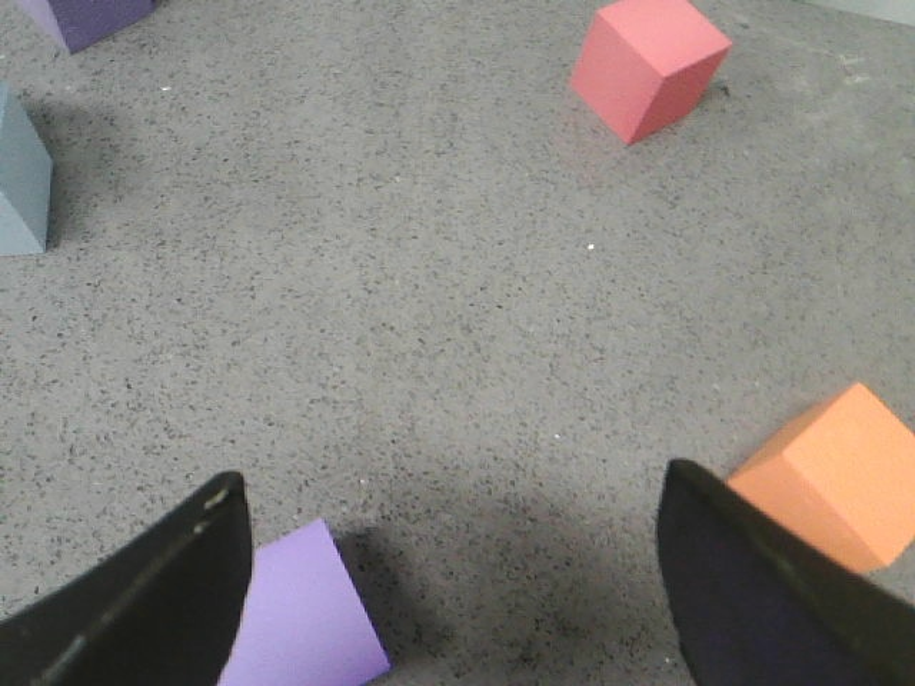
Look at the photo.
Q1. Up or down: which image direction moves the gripper toward the pale blue block at <26, 163>?
A. down B. up
A1. B

Q2. For alignment with the gripper, which side of the frame should the orange cube at <834, 478> be shifted toward?
A. right B. left
A2. B

Q3. State whether the red cube at <652, 53> lies to the right or left of the orange cube at <834, 478> as seen in the image.
A. left B. right
A3. A

Q4. What 3D move in camera directions (left/right, up/down, forward/back) takes the pale blue block at <26, 163> to the position of the orange cube at <834, 478>?
A. left by 0.374 m / down by 0.146 m / back by 0.047 m B. right by 0.374 m / down by 0.146 m / back by 0.047 m C. right by 0.374 m / up by 0.146 m / back by 0.047 m D. left by 0.374 m / up by 0.146 m / back by 0.047 m
A4. B

Q5. Should the pale blue block at <26, 163> go down or up in the frame in order to reach the red cube at <652, 53>?
A. up B. down
A5. A

